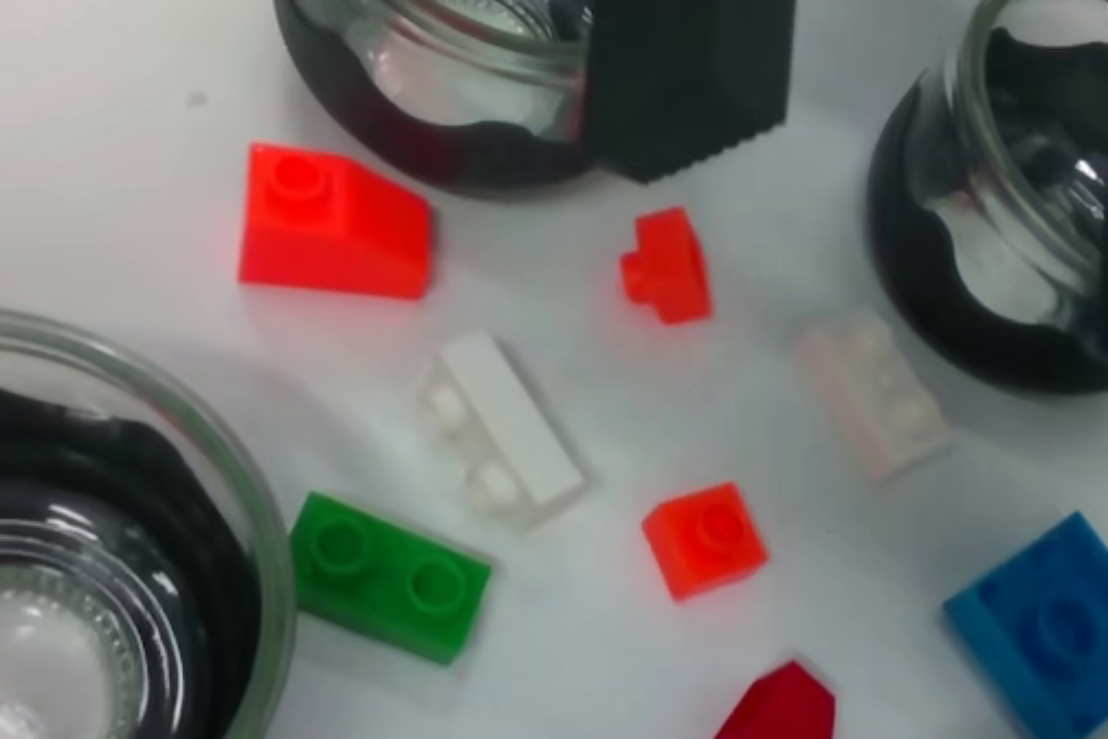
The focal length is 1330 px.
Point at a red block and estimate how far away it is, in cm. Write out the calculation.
Position in the image: (328, 225)
Opposite edges: (247, 213), (428, 231)
Size in pixels = √((428 - 247)² + (231 - 213)²) = 182 px
True size ≈ 3.2 cm
Distance = focal length × true size / size in pixels = 1330 × 3.2 / 182 = 23.4 cm
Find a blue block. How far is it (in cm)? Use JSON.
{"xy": [1056, 621], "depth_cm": 23.8}
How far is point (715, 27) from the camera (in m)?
0.156
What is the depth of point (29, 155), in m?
0.228
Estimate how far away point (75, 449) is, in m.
0.183
